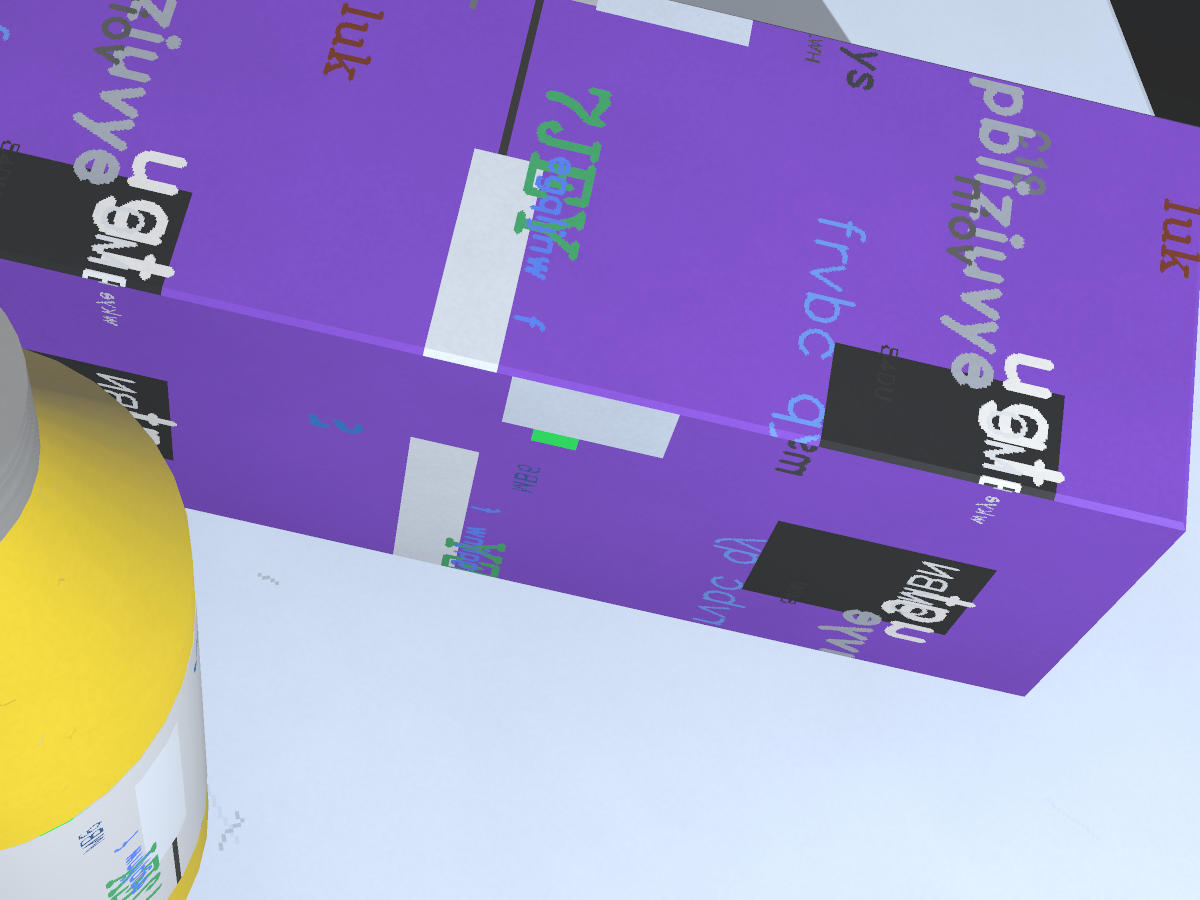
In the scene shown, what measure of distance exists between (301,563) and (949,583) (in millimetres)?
102

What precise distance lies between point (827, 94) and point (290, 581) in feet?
0.370

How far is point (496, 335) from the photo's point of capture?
28.3 centimetres

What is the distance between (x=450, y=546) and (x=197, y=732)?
0.073 metres

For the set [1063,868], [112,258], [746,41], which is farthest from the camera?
[1063,868]

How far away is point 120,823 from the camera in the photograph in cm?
24.8

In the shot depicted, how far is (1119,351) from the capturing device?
29.6cm

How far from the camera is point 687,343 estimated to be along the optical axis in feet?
0.940

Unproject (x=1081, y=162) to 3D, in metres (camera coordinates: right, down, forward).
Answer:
(0.070, -0.042, 0.309)

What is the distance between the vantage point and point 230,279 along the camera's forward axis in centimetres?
28.0

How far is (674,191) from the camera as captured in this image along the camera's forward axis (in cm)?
29.7

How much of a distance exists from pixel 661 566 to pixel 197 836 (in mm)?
80

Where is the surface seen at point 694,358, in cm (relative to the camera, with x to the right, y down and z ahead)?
(1.3, -1.2, 28.6)

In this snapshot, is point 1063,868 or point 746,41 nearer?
point 746,41

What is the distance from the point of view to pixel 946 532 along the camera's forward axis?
29.9 cm

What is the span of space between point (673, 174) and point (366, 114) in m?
0.043

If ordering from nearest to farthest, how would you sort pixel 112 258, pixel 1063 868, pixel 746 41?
1. pixel 112 258
2. pixel 746 41
3. pixel 1063 868

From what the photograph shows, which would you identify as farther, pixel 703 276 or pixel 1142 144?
pixel 1142 144

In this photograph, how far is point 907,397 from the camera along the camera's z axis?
0.288 meters

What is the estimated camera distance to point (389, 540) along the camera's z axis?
336mm

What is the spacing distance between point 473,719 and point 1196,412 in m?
0.141

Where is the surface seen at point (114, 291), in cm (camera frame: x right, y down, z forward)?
(-6.4, -2.1, 28.0)

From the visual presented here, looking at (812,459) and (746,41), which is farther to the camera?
(746,41)
